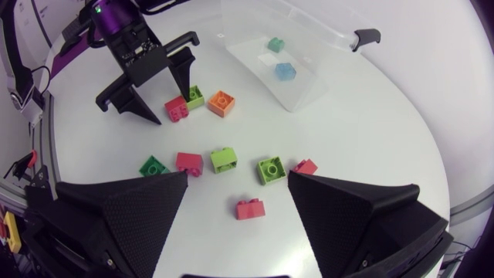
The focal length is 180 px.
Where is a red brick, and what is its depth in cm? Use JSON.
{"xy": [251, 209], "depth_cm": 19.2}
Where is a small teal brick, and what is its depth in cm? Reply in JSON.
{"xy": [275, 43], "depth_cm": 22.0}
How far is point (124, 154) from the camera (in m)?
0.240
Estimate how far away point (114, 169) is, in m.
0.225
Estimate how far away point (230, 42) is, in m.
0.341
